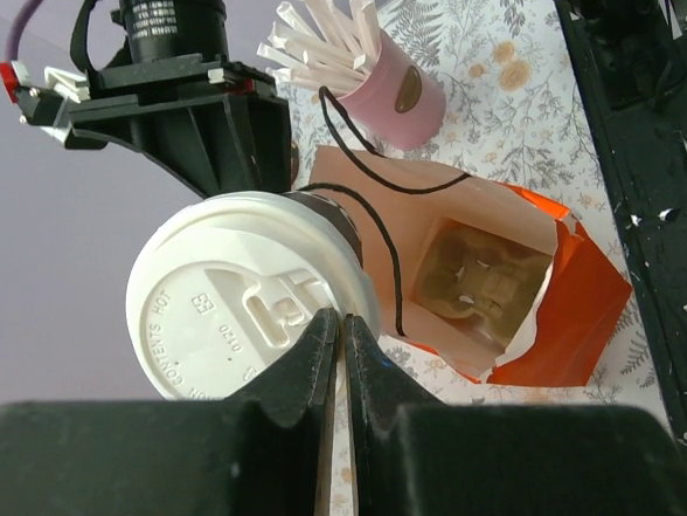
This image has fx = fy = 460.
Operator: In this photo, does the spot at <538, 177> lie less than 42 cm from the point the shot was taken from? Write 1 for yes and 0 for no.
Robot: 0
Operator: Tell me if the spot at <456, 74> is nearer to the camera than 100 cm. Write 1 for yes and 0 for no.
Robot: 1
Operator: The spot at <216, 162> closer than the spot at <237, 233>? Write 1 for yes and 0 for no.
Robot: 0
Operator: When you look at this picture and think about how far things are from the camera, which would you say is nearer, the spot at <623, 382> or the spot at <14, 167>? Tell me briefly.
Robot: Closer: the spot at <623, 382>
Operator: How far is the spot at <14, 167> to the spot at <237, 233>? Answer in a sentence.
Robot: The distance is about 77.0 cm.
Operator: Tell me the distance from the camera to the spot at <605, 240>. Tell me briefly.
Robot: Estimated at 47.1 cm.
